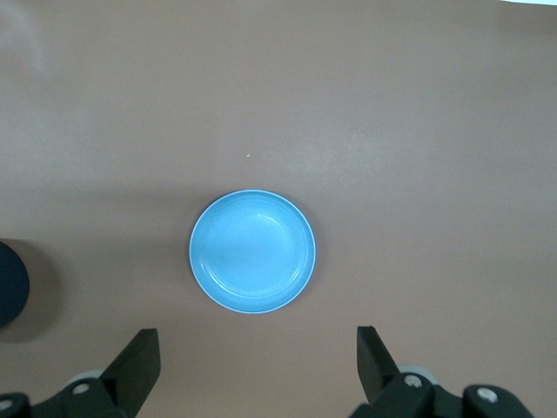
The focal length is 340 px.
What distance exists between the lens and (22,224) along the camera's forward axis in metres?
0.542

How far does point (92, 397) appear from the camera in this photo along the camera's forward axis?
3.89 inches

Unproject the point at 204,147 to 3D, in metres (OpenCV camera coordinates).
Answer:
(-0.122, -0.100, 0.536)

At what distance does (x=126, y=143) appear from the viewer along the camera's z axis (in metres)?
0.533

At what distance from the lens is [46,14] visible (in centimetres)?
51.4

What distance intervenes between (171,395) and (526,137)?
2.395ft

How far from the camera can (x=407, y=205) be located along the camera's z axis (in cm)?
54.9

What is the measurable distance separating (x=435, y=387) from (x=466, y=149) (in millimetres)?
531

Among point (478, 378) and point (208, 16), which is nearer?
point (208, 16)

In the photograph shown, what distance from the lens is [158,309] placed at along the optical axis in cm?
55.8

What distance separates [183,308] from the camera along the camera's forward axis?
1.833 ft

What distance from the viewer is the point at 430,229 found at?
55.3 centimetres

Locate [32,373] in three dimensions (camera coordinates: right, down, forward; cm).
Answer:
(-42.0, 27.5, 56.5)

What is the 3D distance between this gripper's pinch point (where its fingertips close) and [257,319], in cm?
41.7

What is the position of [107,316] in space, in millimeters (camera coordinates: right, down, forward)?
(-290, 177, 559)

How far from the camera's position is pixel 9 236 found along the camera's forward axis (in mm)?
543

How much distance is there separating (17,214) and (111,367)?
0.563 meters

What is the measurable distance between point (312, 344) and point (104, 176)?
0.440 meters

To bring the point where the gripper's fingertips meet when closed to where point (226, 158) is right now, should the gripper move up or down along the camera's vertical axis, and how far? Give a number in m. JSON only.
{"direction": "up", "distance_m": 0.142}

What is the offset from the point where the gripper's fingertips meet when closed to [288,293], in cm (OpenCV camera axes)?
(2.4, 7.4, 37.8)

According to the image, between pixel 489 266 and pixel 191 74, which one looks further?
pixel 489 266

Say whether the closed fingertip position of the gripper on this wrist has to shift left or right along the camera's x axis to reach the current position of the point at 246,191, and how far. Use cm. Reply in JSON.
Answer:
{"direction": "left", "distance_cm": 4.1}

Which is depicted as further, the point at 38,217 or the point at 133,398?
the point at 38,217

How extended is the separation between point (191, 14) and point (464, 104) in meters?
0.454

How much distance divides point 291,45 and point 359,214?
287 mm

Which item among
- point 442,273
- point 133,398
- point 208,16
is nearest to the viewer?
point 133,398

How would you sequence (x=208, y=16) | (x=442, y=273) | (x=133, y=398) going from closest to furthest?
(x=133, y=398) < (x=208, y=16) < (x=442, y=273)
